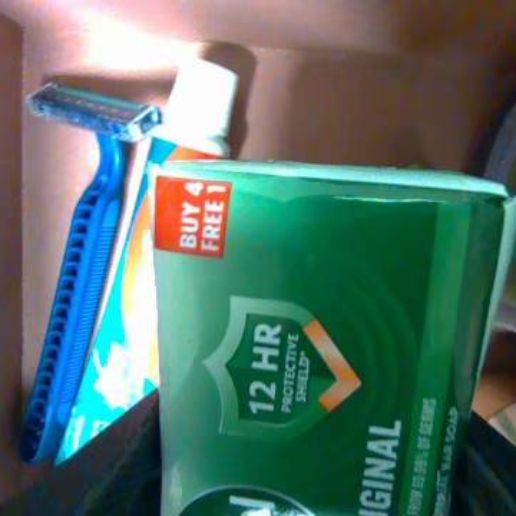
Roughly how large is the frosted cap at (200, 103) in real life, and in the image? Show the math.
Real span ≈ 1.9 cm
Opposite edges: (192, 131), (214, 63)
Apparent span = sqrt((214 - 192)^2 + (131 - 63)^2) = 71 px
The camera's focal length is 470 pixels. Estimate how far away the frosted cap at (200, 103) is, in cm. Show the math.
Distance from the camera = focal length * real span / apparent span = 470 * 1.9 / 71 = 12.6 cm
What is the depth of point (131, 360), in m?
0.137
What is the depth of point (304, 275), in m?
0.062
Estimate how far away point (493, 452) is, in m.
0.068
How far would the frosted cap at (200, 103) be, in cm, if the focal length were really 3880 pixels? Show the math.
Distance from the camera = focal length * real span / apparent span = 3880 * 1.9 / 71 = 103.8 cm
